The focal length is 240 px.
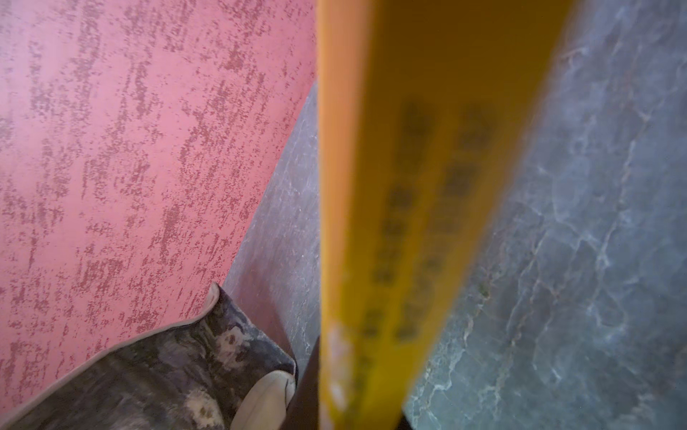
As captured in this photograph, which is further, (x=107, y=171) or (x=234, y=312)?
(x=107, y=171)

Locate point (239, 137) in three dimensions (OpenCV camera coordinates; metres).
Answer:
(-0.168, -0.116, 0.408)

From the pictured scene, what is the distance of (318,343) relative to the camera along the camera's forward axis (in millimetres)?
87

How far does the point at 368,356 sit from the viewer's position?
6.0 cm

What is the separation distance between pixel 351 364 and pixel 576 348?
0.12 m

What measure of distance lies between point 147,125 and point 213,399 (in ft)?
1.12

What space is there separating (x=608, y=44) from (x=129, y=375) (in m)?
0.35

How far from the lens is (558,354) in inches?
4.42

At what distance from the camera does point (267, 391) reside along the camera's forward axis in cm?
24.9

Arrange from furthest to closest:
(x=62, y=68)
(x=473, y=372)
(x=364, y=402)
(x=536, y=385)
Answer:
(x=62, y=68)
(x=473, y=372)
(x=536, y=385)
(x=364, y=402)

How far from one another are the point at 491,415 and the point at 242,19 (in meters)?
0.46

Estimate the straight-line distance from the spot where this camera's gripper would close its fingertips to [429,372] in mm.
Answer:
94

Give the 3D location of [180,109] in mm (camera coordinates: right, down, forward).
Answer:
(-233, -139, 353)

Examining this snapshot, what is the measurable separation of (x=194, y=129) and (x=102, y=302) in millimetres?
359

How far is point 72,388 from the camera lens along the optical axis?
0.498 feet

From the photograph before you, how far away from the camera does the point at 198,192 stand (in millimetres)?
424

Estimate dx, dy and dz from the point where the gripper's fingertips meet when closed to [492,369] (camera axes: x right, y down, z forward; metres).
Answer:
(0.082, 0.029, 0.034)

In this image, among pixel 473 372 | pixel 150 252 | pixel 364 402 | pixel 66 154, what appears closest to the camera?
pixel 364 402

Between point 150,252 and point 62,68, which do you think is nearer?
point 62,68

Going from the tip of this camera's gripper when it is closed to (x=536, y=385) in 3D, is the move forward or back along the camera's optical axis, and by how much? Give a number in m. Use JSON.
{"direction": "forward", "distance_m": 0.020}

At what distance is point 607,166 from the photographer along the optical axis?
0.374ft

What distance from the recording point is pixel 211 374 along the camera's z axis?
0.25 m

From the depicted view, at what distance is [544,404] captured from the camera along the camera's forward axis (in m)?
0.11

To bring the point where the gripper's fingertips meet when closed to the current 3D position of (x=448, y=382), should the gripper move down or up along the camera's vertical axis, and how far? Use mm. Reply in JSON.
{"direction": "down", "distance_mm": 45}

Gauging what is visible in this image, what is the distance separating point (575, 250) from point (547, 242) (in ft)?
0.04

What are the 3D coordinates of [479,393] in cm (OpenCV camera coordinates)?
(7.7, 9.3, 13.2)

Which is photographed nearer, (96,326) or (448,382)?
(448,382)
